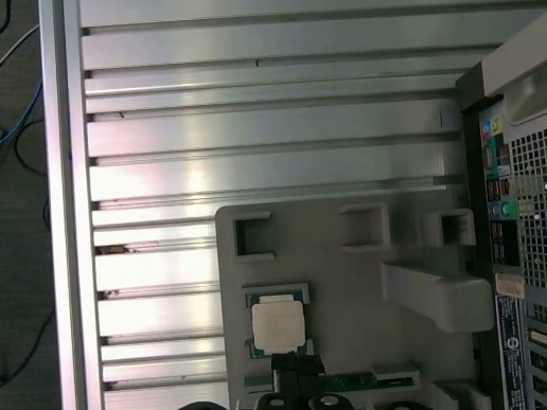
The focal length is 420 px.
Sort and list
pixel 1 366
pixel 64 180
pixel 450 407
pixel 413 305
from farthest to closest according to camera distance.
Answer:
pixel 1 366 → pixel 64 180 → pixel 450 407 → pixel 413 305

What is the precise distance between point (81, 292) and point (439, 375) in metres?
0.323

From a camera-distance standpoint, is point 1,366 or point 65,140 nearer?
point 65,140

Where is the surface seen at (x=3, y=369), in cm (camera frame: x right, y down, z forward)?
(-75.9, 46.2, 115.5)

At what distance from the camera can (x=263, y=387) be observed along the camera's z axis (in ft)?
1.140

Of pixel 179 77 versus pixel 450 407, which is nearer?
pixel 450 407

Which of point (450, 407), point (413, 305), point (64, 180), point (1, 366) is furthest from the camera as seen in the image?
point (1, 366)

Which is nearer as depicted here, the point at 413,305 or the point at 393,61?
the point at 413,305

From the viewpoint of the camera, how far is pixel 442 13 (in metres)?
0.390

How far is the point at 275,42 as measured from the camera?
38.4 centimetres

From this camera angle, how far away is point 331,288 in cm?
36.6

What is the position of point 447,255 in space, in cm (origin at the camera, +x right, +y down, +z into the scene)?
(15.5, 4.5, 37.2)

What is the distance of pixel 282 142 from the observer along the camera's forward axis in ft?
1.242

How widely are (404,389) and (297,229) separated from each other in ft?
0.518

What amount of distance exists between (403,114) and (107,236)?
288mm

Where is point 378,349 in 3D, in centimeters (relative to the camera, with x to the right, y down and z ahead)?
(9.2, 12.6, 36.4)

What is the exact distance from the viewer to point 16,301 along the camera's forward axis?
3.824 feet

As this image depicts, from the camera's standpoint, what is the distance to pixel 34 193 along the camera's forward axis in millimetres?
1181

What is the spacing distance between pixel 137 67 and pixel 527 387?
44.1cm

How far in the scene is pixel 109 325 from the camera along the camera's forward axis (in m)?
0.365

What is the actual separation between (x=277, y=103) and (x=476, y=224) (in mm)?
206

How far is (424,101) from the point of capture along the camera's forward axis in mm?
385

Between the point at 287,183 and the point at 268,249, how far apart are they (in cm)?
6.1
